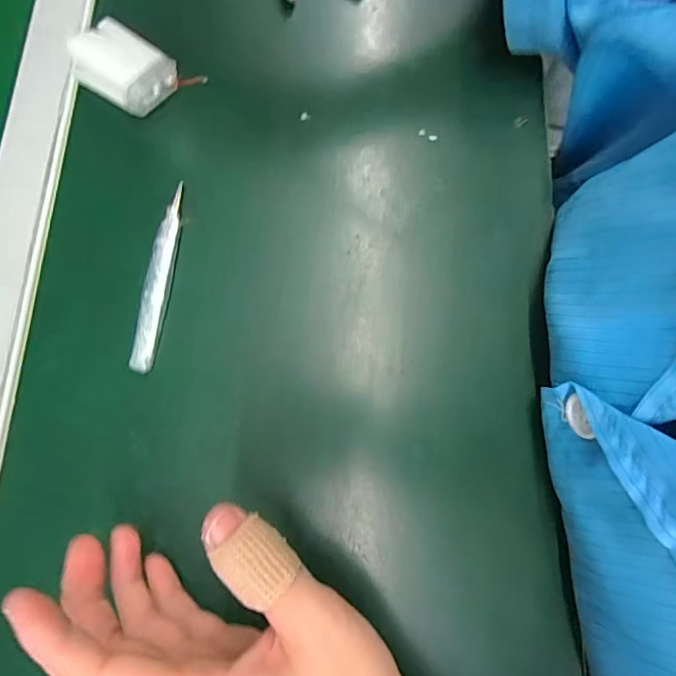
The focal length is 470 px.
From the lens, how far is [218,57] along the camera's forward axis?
0.343m

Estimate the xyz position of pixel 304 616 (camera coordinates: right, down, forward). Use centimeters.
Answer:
(-1.2, 9.7, 16.6)

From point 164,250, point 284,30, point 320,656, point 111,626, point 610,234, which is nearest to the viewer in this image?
point 320,656

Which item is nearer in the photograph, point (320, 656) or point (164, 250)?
point (320, 656)

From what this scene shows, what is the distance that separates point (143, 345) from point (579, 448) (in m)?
0.223

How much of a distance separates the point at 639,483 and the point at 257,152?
34.1cm

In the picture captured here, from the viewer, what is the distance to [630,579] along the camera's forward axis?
7.22 inches

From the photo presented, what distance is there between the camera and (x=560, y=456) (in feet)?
0.725

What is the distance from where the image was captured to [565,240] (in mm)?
235

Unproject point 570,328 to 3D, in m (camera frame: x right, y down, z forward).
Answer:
(0.109, -0.004, 0.223)

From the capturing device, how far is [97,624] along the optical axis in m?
0.181

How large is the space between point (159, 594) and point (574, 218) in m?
0.262

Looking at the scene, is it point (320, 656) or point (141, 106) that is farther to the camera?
point (141, 106)

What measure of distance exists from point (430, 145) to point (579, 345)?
160mm

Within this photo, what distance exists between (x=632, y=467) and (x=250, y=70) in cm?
34.9

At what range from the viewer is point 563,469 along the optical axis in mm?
218

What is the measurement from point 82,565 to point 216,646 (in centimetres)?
6.5

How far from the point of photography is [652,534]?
0.568 ft

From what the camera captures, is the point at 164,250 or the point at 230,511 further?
the point at 164,250

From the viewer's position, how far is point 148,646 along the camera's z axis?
0.187 meters

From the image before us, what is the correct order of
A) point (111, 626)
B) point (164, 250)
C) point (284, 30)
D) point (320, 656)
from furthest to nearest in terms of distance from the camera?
point (284, 30) → point (164, 250) → point (111, 626) → point (320, 656)

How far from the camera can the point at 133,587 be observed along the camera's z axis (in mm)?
204

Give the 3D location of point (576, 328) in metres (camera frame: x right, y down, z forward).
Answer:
(0.111, -0.005, 0.221)
